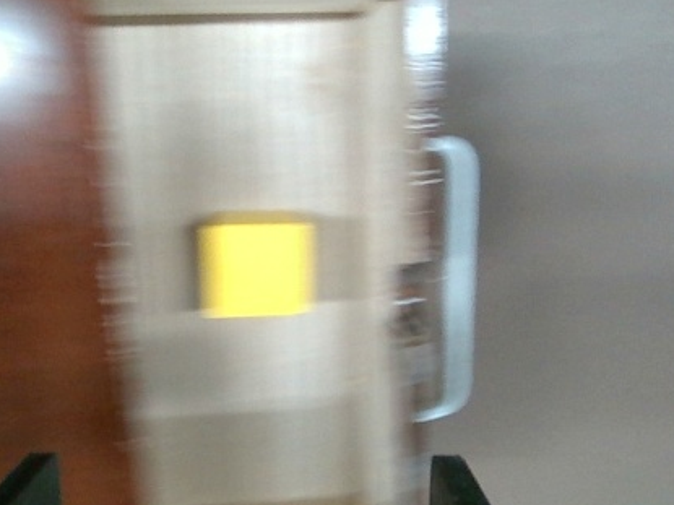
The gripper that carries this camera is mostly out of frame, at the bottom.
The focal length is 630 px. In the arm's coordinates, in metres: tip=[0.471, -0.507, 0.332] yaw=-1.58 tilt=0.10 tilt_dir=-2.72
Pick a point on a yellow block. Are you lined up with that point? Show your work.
Yellow block: pixel (255, 255)
Where the gripper would land: (251, 303)
Error right in the picture ≈ 0.004 m
Error up in the picture ≈ 0.027 m
Picture right, in the arm's axes = (cos(yaw), sin(yaw)) = (cos(-1.58), sin(-1.58)) = (-0.009, -1.000)
Picture up, in the arm's axes = (-sin(yaw), cos(yaw)) = (1.000, -0.009)
Move = error right × picture right + error up × picture up = 0.004 × (-0.009, -1.000) + 0.027 × (1.000, -0.009) = (0.027, -0.004) m
Target = tip + move = (0.471, -0.507) + (0.027, -0.004) = (0.498, -0.511) m
Distance to move = √(0.027² + (-0.004)²) = 0.027 m
Lined up (within 0.02 m)? 0.027 ≥ 0.02, so no
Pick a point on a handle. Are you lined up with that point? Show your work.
Handle: pixel (458, 267)
Where the gripper would land: (251, 303)
Error right in the picture ≈ 0.165 m
Error up in the picture ≈ -0.017 m (measured in the arm's xy plane; from this camera angle, the point appears above the landing spot)
Picture right, in the arm's axes = (cos(yaw), sin(yaw)) = (cos(-1.58), sin(-1.58)) = (-0.009, -1.000)
Picture up, in the arm's axes = (-sin(yaw), cos(yaw)) = (1.000, -0.009)
Move = error right × picture right + error up × picture up = 0.165 × (-0.009, -1.000) + (-0.017) × (1.000, -0.009) = (-0.018, -0.165) m
Target = tip + move = (0.471, -0.507) + (-0.018, -0.165) = (0.453, -0.672) m
Distance to move = √((-0.018)² + (-0.165)²) = 0.166 m
Lined up (within 0.02 m)? 0.166 ≥ 0.02, so no
